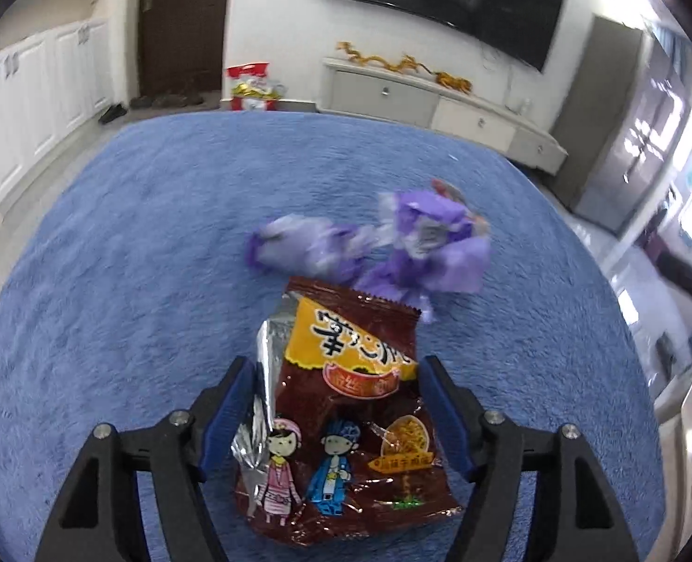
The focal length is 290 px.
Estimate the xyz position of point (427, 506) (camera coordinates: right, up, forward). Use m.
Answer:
(0.030, -0.082, 0.077)

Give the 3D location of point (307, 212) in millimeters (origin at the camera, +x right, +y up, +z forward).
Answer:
(-25, 44, 179)

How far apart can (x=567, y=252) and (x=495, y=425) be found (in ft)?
0.835

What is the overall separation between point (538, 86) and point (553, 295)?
2.217 metres

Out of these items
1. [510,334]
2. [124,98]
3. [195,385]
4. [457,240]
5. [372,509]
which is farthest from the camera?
[124,98]

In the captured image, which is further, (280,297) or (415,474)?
(280,297)

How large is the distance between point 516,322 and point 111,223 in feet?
0.899

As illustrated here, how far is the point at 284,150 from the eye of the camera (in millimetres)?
230

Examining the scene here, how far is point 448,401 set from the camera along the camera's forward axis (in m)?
0.080

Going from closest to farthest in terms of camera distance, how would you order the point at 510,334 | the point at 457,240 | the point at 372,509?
1. the point at 372,509
2. the point at 457,240
3. the point at 510,334

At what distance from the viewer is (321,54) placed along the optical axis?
4.060 ft

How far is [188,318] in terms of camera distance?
11.7 cm

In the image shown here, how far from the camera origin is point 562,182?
63.14 inches

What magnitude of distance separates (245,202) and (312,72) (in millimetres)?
1627

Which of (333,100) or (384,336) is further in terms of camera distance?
(333,100)

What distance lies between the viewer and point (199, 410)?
7.2 centimetres

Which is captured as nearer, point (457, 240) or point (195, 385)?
point (195, 385)

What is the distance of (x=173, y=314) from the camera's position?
11.6 centimetres

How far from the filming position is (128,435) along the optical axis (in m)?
0.058

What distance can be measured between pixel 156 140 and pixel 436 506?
0.358 meters

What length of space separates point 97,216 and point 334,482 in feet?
0.730

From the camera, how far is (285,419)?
0.279 feet

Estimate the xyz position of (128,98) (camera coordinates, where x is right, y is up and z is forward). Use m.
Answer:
(-1.742, 1.495, 1.447)
